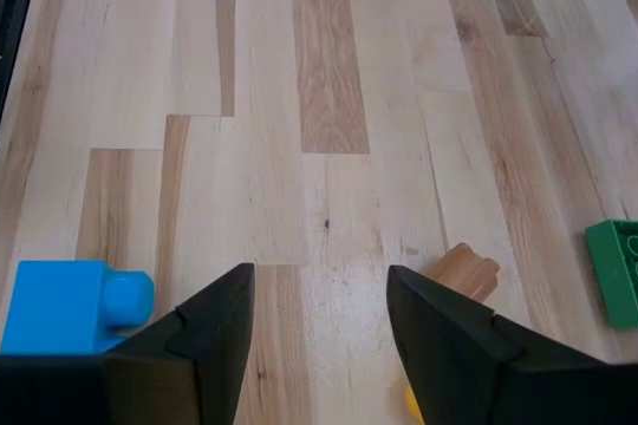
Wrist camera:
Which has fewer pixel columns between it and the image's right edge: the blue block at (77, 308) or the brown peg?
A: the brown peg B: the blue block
A
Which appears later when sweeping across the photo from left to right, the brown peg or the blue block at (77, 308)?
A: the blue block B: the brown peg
B
